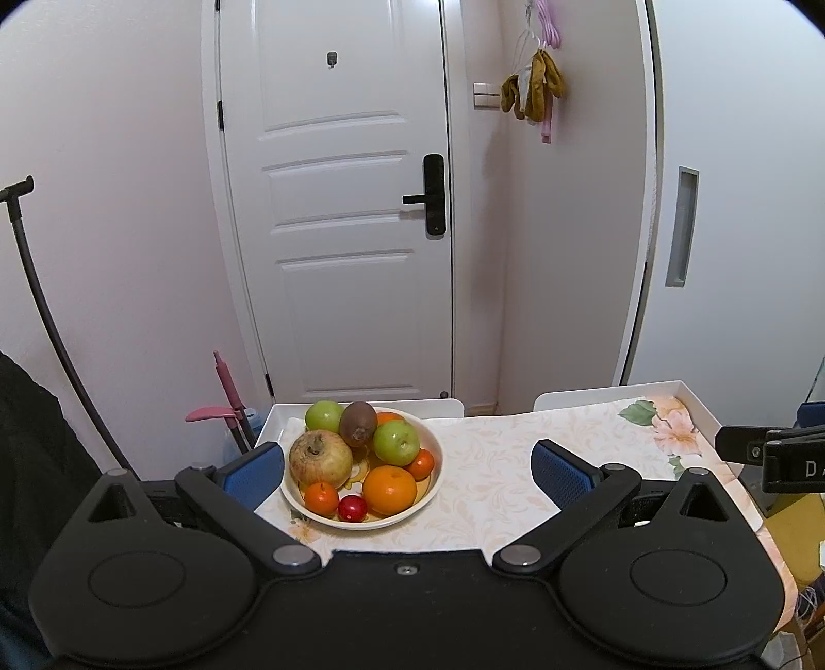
Seen from the wrist camera, is moving the kiwi at (359, 419) toward the floral cloth at (488, 501) a move to the right or to the left?

Right.

Is the kiwi at (359, 419) narrow enough to be grasped by fingers that can open only to 8 cm?

Yes.

The small red fruit at (353, 505) is fixed in place; which horizontal direction should the floral cloth at (488, 501) be shifted to reach it?

Left.

